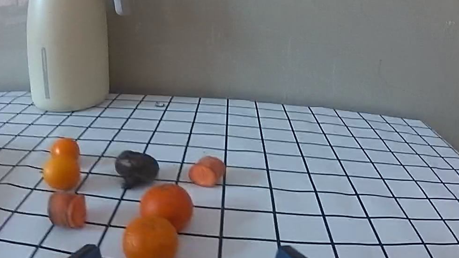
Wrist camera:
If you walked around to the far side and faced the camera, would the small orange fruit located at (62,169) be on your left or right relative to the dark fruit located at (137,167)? Right.
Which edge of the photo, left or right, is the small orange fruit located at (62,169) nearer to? Left.
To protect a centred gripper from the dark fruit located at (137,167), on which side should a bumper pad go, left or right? Left.
